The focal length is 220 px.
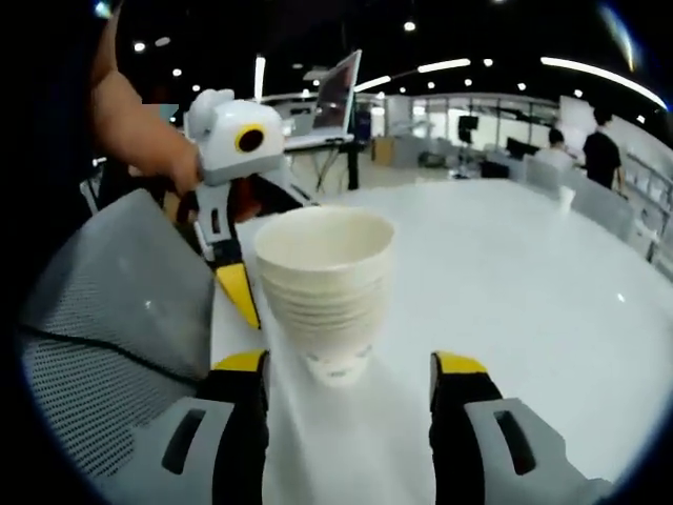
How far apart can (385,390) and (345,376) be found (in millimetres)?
36

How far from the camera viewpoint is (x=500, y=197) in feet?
1.902

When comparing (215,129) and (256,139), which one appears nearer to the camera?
(215,129)

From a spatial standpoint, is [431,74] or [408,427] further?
[431,74]

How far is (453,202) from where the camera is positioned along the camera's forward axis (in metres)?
0.508

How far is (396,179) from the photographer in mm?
3938

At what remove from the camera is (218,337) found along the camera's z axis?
7.30 inches

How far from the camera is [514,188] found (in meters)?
0.716

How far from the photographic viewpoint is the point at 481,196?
0.575 meters

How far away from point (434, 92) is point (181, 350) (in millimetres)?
6164

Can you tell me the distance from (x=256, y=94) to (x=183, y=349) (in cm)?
661.6

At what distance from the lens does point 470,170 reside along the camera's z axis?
164.73 inches

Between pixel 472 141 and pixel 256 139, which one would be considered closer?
pixel 256 139

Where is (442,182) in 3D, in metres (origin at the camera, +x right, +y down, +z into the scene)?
(0.327, -0.255, 0.690)

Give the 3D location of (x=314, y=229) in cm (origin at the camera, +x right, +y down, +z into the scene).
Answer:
(-1.9, -1.6, 13.1)

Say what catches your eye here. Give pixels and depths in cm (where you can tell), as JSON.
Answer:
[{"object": "open laptop", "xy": [337, 100], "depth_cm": 49.1}, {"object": "grey mesh chair", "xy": [105, 305]}, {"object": "small white cup", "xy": [569, 197]}]

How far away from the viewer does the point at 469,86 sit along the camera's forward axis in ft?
11.775

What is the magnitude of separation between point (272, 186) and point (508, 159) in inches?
179.95
